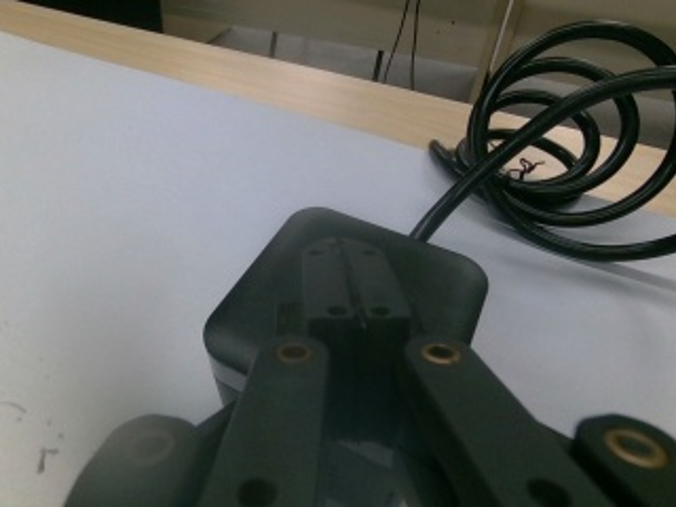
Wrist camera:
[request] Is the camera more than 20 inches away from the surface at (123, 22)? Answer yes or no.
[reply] yes
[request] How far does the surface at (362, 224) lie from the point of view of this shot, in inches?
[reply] 5.5
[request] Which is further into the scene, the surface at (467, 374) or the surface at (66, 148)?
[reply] surface at (66, 148)
